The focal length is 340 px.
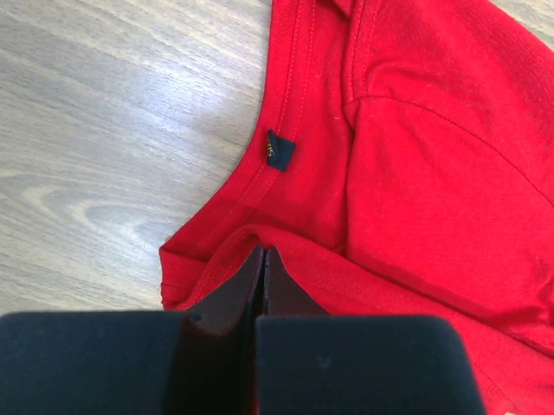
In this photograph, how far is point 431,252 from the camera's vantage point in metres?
0.21

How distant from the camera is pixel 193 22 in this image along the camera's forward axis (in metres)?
0.16

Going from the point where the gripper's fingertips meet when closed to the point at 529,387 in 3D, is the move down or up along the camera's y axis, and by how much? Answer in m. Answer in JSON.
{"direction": "down", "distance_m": 0.104}

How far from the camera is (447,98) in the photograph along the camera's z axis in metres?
0.19

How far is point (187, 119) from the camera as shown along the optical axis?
0.567ft

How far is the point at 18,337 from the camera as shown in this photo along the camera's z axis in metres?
0.03

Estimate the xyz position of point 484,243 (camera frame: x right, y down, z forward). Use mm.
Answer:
(129, 20, 212)

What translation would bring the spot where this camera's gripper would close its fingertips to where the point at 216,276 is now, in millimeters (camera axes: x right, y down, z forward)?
(-27, 16, 34)

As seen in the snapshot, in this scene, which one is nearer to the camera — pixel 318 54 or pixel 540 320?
pixel 318 54

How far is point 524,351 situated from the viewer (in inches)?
8.86

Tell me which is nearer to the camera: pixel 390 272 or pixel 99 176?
pixel 99 176

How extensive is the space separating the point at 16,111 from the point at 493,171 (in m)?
0.26

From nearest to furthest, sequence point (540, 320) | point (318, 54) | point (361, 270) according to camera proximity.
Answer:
point (318, 54) < point (361, 270) < point (540, 320)

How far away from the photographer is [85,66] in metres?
0.16

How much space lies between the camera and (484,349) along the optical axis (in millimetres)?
222

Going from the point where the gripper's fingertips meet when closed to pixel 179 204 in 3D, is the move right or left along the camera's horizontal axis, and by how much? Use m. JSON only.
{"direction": "left", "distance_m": 0.047}

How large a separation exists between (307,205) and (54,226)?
13.5 centimetres

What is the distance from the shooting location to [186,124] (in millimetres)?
173

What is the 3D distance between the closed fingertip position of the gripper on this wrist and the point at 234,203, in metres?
0.04

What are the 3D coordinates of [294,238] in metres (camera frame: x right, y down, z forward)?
(0.008, 0.015, 0.187)

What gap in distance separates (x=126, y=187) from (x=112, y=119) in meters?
0.03

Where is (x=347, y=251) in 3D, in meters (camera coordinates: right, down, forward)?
(0.040, 0.023, 0.200)

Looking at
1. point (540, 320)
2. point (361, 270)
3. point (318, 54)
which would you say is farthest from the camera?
point (540, 320)

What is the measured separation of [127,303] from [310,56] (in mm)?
167

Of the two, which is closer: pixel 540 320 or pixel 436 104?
pixel 436 104

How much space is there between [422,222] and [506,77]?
9.2cm

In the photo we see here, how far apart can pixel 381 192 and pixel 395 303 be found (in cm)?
6.9
